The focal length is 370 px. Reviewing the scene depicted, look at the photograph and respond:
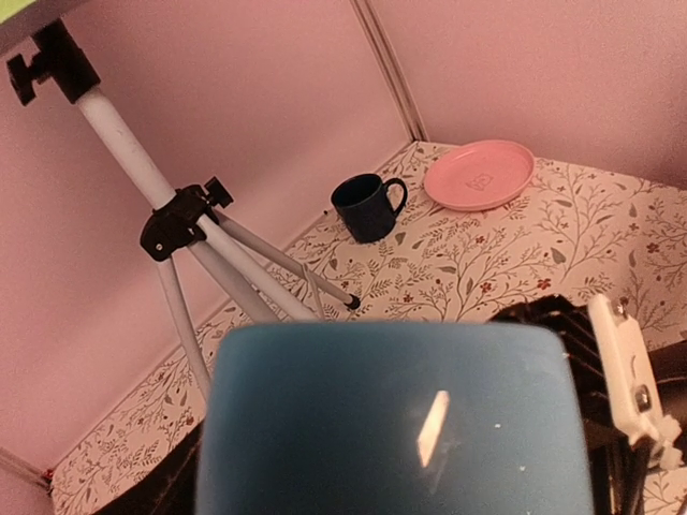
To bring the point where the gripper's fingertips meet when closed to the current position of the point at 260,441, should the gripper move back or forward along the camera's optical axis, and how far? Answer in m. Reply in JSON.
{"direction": "back", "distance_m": 0.044}

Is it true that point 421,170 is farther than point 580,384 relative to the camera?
Yes

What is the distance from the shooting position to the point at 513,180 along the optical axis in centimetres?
55.2

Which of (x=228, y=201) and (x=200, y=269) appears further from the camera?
(x=200, y=269)

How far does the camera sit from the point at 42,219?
0.46 meters

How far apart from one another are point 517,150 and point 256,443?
66.0 centimetres

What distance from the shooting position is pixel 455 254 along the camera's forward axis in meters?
0.50

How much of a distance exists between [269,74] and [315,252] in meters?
0.34

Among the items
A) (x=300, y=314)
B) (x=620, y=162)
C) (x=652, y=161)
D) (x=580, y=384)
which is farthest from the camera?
(x=620, y=162)

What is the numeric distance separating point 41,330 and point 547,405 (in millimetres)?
718

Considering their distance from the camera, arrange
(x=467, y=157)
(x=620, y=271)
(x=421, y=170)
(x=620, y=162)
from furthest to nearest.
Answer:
1. (x=421, y=170)
2. (x=467, y=157)
3. (x=620, y=162)
4. (x=620, y=271)

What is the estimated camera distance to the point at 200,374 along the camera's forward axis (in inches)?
11.27

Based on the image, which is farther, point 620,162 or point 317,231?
point 317,231

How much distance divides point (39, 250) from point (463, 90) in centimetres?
83.5

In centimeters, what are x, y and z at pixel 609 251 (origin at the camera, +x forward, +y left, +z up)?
(38.1, -34.3, 0.2)

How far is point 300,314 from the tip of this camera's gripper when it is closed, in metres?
0.15

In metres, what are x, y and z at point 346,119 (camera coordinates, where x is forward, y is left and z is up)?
(0.742, -0.013, 0.282)

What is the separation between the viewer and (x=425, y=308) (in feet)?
1.51

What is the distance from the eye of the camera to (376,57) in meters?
0.74

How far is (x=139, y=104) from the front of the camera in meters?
0.50

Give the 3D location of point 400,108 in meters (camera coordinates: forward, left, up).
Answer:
(0.812, -0.143, 0.340)

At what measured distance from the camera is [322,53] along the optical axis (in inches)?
26.15

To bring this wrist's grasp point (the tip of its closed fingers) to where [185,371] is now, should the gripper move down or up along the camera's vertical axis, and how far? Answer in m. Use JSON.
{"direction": "down", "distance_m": 0.153}

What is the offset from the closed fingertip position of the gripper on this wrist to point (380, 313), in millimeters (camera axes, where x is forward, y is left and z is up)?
(394, -54, -31)

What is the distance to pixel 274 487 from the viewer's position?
0.151ft

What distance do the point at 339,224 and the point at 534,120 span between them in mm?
421

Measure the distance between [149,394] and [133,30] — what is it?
2.058 ft
